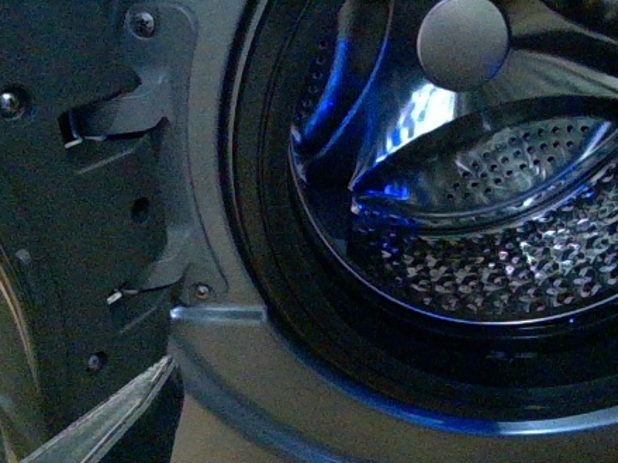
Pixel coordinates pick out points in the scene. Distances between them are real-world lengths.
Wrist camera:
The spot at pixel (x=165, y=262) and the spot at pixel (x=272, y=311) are 7.9 centimeters apart.
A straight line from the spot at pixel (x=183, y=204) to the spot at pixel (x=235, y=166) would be 3.6 centimeters long.
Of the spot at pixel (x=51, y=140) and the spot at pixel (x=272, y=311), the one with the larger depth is the spot at pixel (x=272, y=311).
